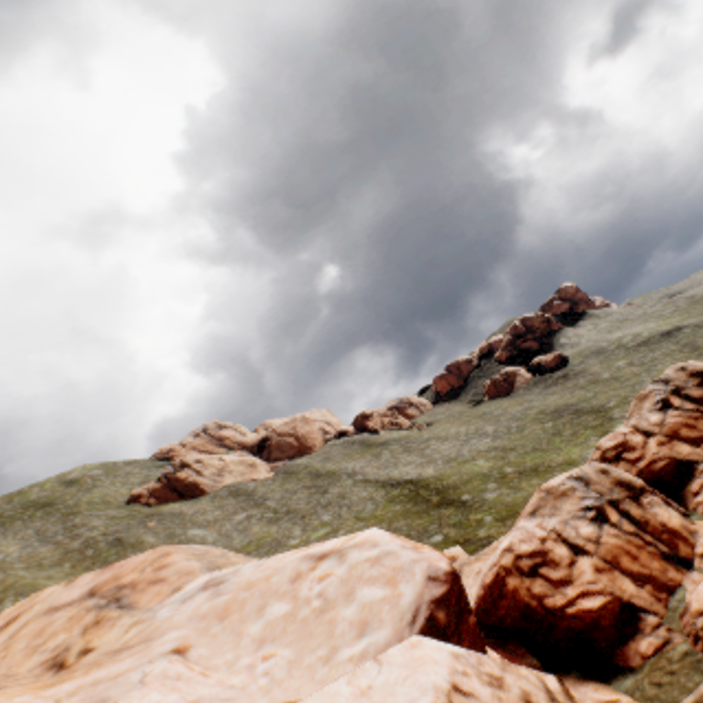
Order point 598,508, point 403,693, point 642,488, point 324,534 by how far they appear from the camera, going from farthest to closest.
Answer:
point 324,534
point 642,488
point 598,508
point 403,693

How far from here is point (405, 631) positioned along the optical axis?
640 inches

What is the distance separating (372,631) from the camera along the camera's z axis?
16.3m

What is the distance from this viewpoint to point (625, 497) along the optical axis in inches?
1617

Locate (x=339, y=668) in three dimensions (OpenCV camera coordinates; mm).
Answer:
(-145, 7103, 15674)

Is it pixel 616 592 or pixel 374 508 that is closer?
pixel 616 592

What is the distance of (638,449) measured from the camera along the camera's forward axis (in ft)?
159

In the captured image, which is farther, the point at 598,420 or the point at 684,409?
the point at 598,420

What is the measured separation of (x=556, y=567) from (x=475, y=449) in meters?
41.4

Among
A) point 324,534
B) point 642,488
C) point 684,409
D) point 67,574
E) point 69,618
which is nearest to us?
point 69,618

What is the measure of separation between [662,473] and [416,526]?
2346 centimetres

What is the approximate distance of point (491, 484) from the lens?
63.6 meters

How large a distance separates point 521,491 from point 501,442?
17.3 meters

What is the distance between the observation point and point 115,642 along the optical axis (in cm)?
2025

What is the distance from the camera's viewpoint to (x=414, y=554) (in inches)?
718

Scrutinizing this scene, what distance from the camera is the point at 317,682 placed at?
51.1 feet

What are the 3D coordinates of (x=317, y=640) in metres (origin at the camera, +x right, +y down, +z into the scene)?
(-0.67, 6.90, 16.80)

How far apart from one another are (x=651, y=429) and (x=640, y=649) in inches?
815

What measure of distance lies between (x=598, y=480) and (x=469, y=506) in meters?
20.0

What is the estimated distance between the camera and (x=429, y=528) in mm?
60057

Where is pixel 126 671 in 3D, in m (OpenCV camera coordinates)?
(-5.14, 7.66, 17.57)

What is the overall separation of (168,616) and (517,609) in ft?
66.2

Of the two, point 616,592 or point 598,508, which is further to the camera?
point 598,508
